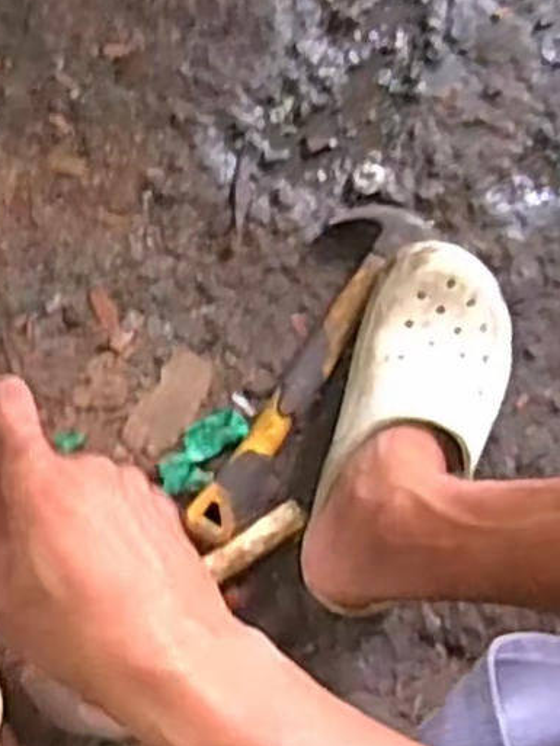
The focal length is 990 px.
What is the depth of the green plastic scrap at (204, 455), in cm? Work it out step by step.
Edges: (237, 408), (166, 492)
Real size ≈ 8.0 cm
Apparent size = √((237 - 166)² + (492 - 408)²) = 110 px
Depth = focal length × real size / apparent size = 990 × 8.0 / 110 = 72.0 cm
